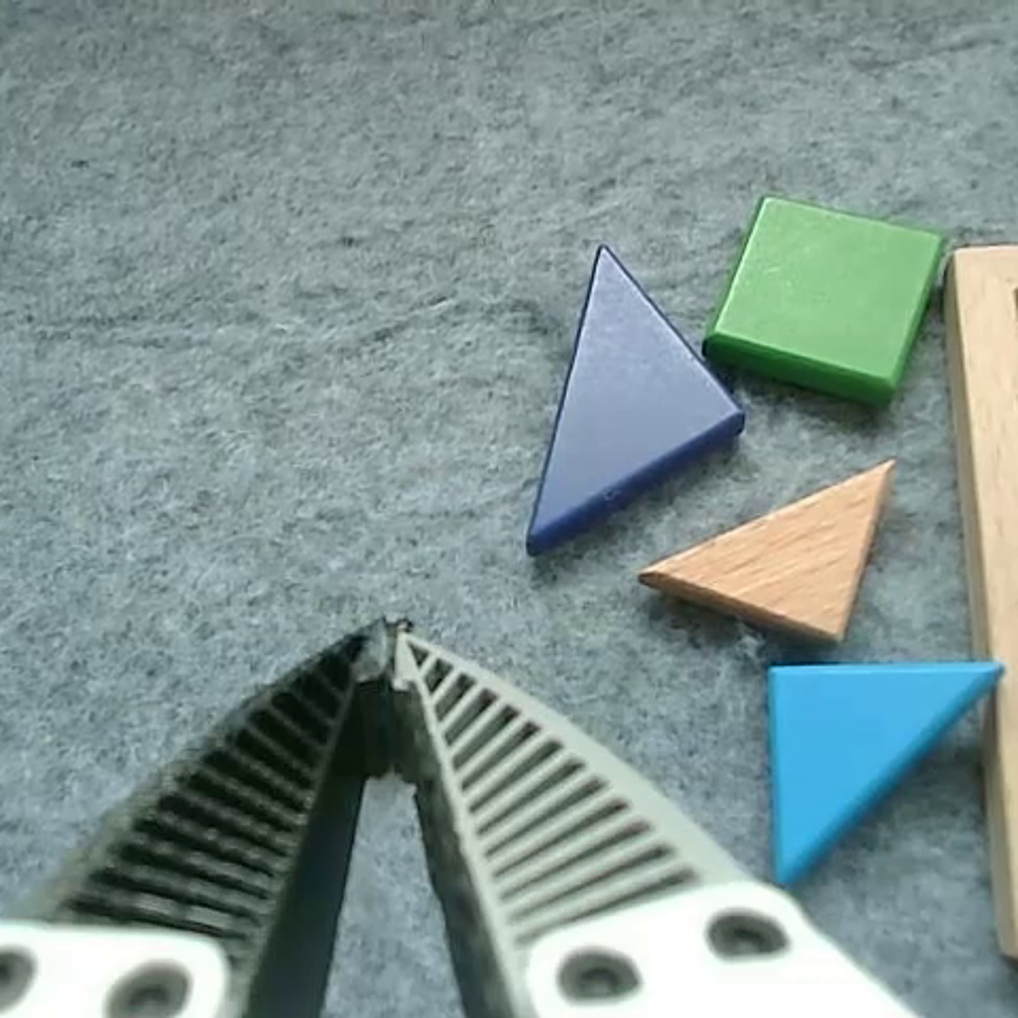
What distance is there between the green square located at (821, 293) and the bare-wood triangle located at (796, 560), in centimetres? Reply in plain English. The estimated distance from the bare-wood triangle located at (796, 560) to the green square located at (821, 293) is 5.2 centimetres.
